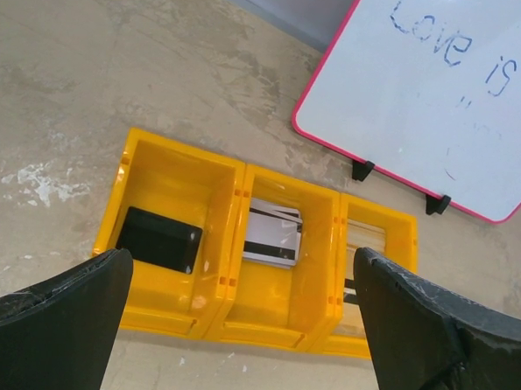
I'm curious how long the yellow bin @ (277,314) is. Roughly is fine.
Roughly 178 mm

